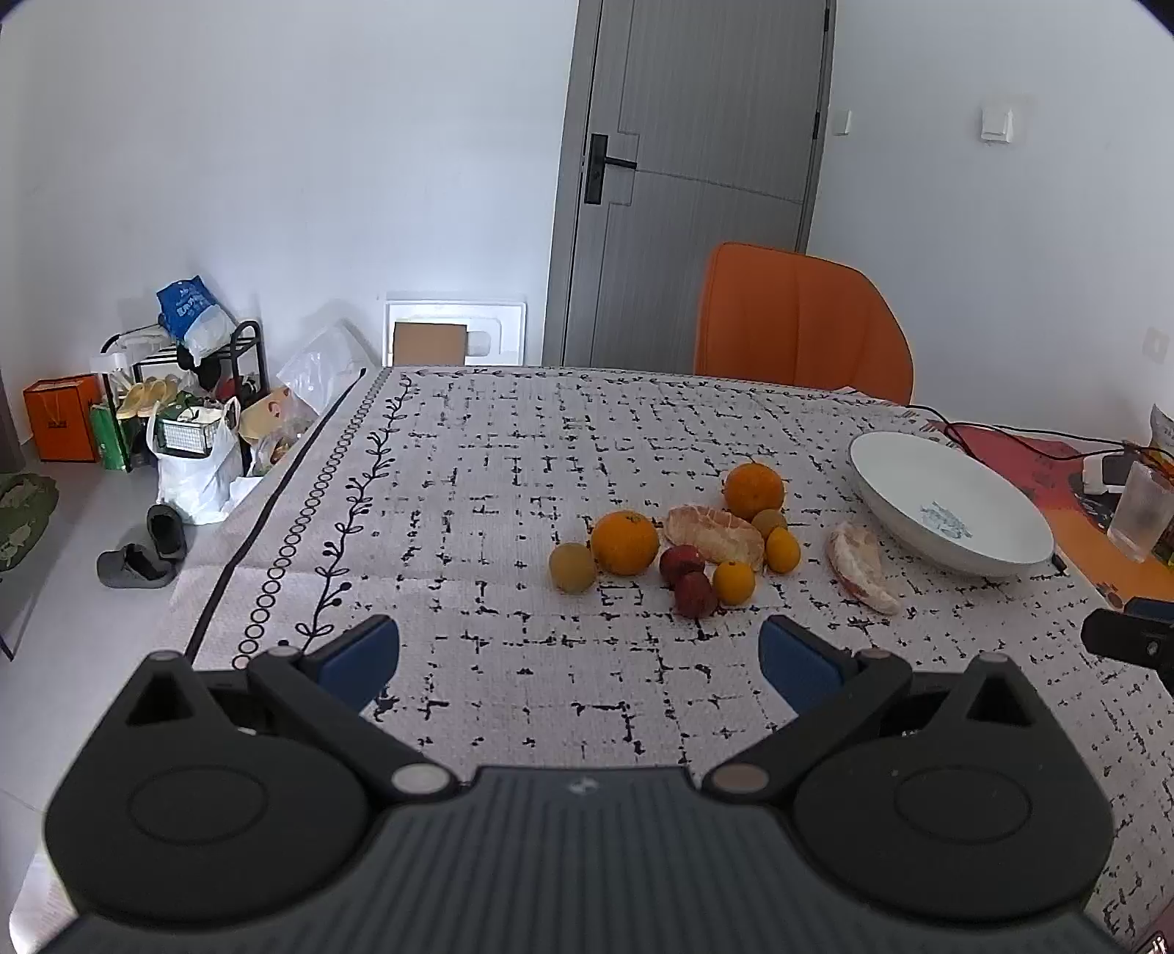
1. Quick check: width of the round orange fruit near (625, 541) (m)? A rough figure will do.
approximately 0.04 m
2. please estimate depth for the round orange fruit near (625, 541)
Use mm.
approximately 307 mm
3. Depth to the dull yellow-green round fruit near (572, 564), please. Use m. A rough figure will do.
approximately 0.29 m
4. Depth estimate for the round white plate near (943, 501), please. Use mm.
approximately 430 mm
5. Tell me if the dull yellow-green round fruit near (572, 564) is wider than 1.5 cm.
yes
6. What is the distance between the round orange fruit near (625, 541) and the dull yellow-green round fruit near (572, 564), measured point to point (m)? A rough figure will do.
approximately 0.03 m
